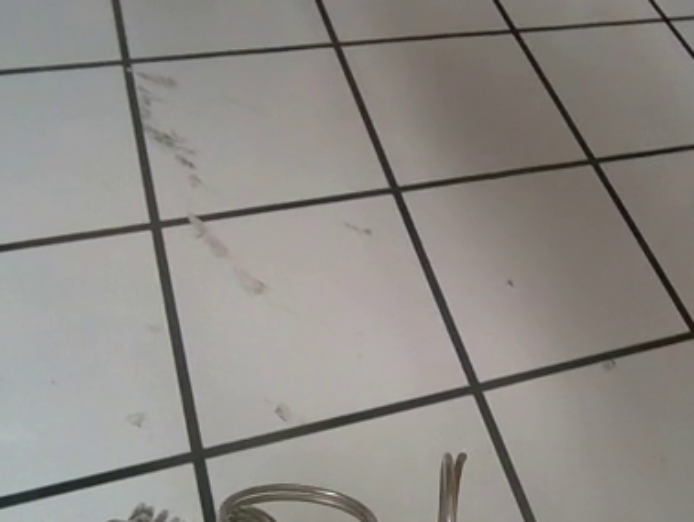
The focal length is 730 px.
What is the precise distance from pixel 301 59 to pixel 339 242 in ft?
0.38

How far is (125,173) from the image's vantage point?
0.31 meters

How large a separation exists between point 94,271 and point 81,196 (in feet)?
0.12

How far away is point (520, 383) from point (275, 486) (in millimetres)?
98

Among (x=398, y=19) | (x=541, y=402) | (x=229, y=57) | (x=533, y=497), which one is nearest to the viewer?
(x=533, y=497)

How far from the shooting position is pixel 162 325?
0.27 metres

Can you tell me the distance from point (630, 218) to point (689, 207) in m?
0.03

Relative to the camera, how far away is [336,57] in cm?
36.9

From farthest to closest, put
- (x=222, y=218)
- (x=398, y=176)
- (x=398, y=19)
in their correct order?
(x=398, y=19), (x=398, y=176), (x=222, y=218)

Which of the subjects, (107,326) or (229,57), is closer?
(107,326)

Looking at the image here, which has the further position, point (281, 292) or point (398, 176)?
point (398, 176)

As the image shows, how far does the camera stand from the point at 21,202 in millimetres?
300

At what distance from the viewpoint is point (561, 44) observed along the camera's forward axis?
1.290 feet

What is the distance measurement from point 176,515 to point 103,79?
0.21 m

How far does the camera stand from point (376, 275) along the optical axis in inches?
11.41

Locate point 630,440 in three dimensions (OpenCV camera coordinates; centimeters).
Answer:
(10.4, 6.6, 25.3)

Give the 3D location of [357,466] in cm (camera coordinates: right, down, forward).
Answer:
(0.4, 6.9, 24.1)

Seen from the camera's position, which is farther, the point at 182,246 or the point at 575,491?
the point at 182,246

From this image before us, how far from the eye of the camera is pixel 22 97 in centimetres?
33.4

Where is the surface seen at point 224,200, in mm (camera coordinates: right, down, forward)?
(-50, -24, 308)

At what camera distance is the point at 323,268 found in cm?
29.0

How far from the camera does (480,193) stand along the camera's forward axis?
321 millimetres
